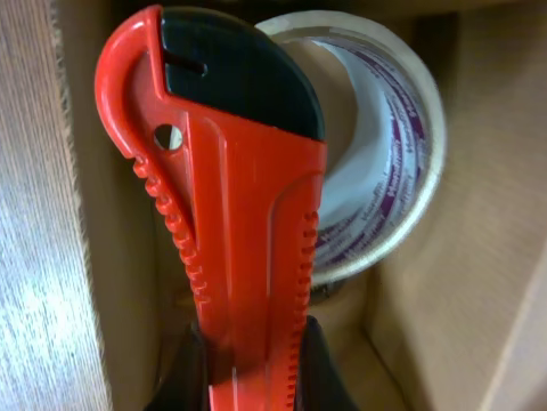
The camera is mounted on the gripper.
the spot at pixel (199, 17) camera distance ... 60 mm
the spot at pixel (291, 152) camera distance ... 66 mm
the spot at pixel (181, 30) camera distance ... 59 mm
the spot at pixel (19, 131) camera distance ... 167 mm
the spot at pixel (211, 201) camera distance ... 67 mm
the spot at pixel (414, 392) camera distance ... 186 mm
